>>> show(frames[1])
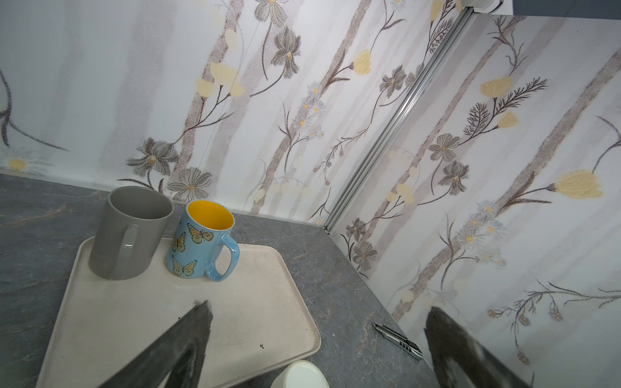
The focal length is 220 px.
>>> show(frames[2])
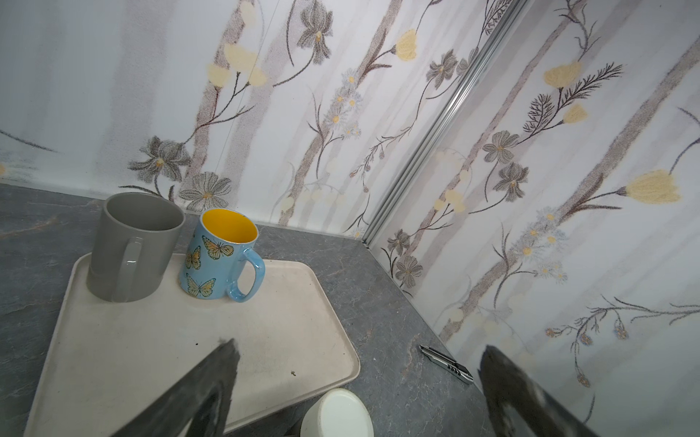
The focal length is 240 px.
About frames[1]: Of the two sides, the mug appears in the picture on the left.
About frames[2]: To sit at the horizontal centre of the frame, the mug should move right.
